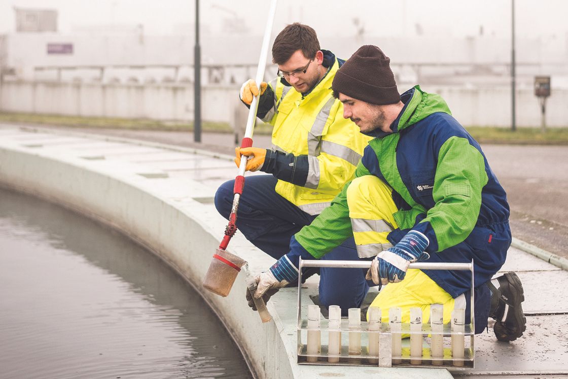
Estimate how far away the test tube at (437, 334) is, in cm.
653.5
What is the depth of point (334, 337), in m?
6.585
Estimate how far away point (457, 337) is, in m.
6.535
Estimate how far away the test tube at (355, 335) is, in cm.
661.6
